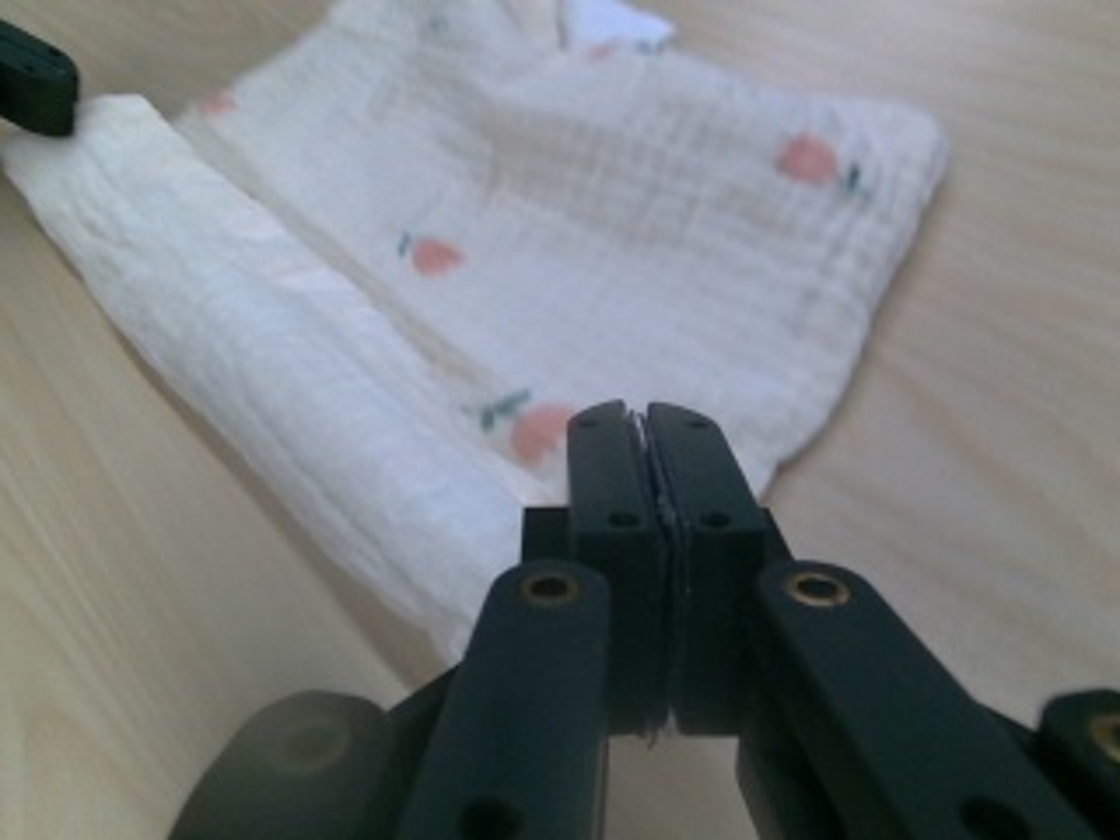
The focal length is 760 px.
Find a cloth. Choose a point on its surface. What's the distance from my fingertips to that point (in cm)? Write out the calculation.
Where the fingertips would meet: at (628, 478), depth ≈ 11.2 cm
Cloth: at (484, 225), depth ≈ 23.0 cm
Ahead = object depth - fingertip depth = 23.0 - 11.2 = 11.8 cm
Right of the fingertips ≈ -3.4 cm
Down from the fingertips ≈ -6.8 cm
Total distance = sqrt(ahead^2 + right^2 + down^2) = sqrt(11.8^2 + (-3.4)^2 + (-6.8)^2) = 14.0 cm
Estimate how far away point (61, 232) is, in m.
0.260
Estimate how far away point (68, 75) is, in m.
0.265
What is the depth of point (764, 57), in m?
0.255
